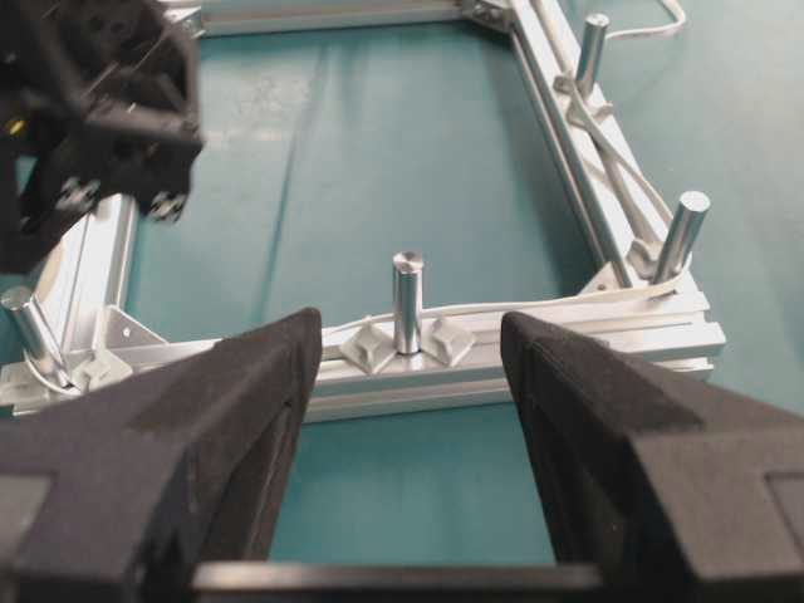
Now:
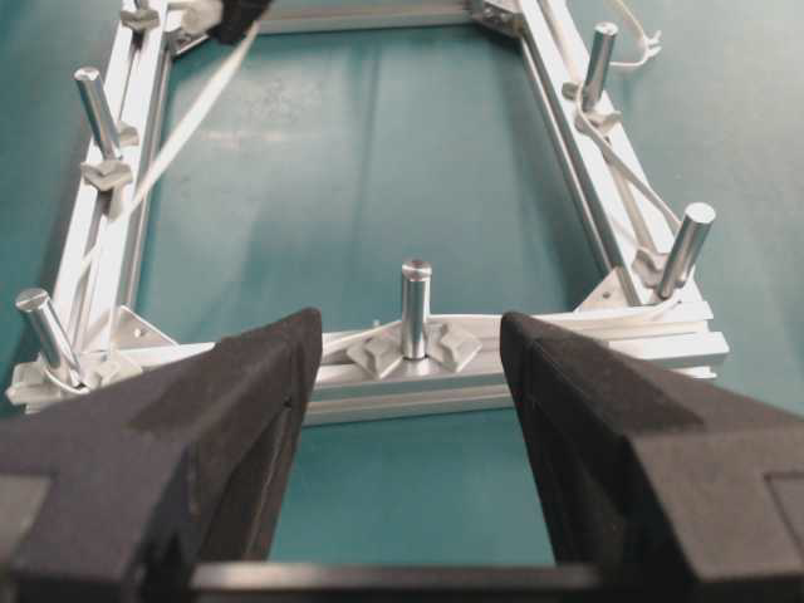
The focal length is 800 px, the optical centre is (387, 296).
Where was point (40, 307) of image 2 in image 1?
[26, 305]
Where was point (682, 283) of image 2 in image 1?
[678, 273]
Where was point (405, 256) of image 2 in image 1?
[396, 250]
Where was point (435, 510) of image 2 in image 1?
[431, 507]
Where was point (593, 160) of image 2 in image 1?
[586, 152]
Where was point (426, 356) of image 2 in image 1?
[419, 350]
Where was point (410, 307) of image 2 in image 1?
[402, 300]
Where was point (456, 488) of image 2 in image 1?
[452, 484]
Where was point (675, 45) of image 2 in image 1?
[666, 38]
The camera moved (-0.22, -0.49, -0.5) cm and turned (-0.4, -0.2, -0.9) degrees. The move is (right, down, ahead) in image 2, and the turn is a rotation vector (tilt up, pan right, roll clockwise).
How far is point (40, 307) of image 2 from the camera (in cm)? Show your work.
In image 1: (26, 305)
Lens distortion: small
With the camera's turn undone = (26, 305) rotated by (0.4, 0.2, 0.9) degrees = (29, 294)
Shift in y = 294 - 307 = -13 px
Pixels from centre = 294 - 296 = -2 px
Depth = (focal length * move down - pixels from centre * move ahead) / shift = (800 * (-0.49) - (-2) * (-0.5)) / (-13) = (-392 - 1) / (-13) = -393 / (-13) = 30.2 cm
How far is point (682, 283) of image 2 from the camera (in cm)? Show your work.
In image 1: (678, 273)
Lens distortion: small
With the camera's turn undone = (678, 273) rotated by (0.4, 0.2, 0.9) degrees = (682, 272)
Shift in y = 272 - 283 = -11 px
Pixels from centre = 272 - 296 = -24 px
Depth = (focal length * move down - pixels from centre * move ahead) / shift = (800 * (-0.49) - (-24) * (-0.5)) / (-11) = (-392 - 12) / (-11) = -404 / (-11) = 36.7 cm
